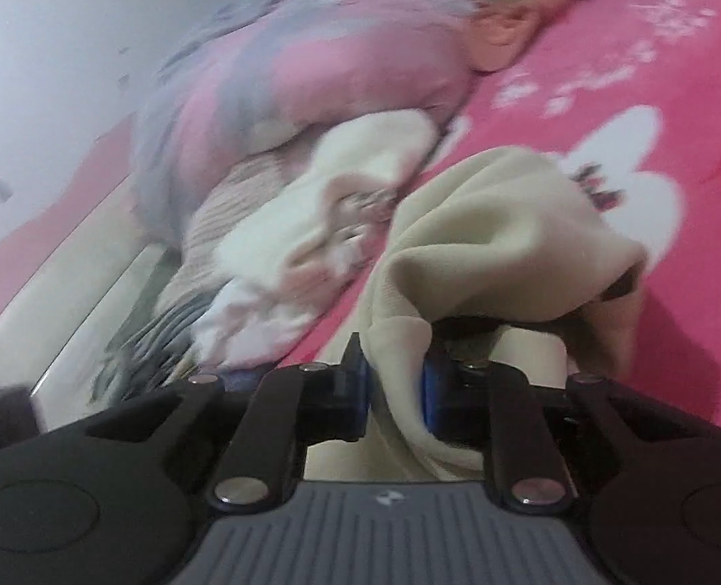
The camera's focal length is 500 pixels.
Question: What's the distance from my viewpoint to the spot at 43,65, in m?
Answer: 1.496 m.

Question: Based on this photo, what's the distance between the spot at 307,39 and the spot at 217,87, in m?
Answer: 0.184 m.

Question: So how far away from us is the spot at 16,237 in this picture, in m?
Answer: 1.310 m.

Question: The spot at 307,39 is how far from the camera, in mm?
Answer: 700 mm.

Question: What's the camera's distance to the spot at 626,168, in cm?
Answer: 31.3 cm.

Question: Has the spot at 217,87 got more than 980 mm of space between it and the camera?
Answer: Nope.

